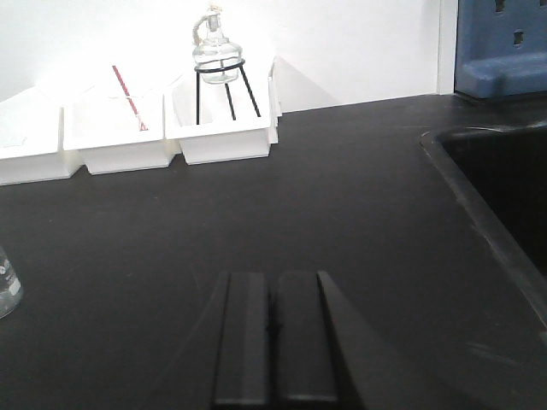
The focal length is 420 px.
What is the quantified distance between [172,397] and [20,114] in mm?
832

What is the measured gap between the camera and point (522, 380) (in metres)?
0.28

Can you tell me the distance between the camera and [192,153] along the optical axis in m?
0.64

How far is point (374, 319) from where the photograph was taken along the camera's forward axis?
338 millimetres

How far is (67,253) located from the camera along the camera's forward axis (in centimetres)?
48.2

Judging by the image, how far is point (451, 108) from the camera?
2.402 feet

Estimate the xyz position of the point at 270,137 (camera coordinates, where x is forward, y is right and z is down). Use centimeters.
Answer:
(68.6, -0.4, -8.8)

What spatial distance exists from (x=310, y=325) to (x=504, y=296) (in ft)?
1.01

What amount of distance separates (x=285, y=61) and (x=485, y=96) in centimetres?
35.0

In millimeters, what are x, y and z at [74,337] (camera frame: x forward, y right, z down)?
(365, -170, 126)

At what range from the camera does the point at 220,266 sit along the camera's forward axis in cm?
42.6

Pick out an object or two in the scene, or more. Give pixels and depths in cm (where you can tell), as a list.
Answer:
- sunken sink (505, 179): 63.8 cm
- beaker (4, 290)

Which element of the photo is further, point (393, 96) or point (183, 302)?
point (393, 96)

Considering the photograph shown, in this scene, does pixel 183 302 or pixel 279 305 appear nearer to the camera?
pixel 279 305

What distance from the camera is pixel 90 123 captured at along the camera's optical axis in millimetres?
686

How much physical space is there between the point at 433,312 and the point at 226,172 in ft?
1.20

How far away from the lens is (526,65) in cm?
71.8

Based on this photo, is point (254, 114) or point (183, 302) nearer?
point (183, 302)
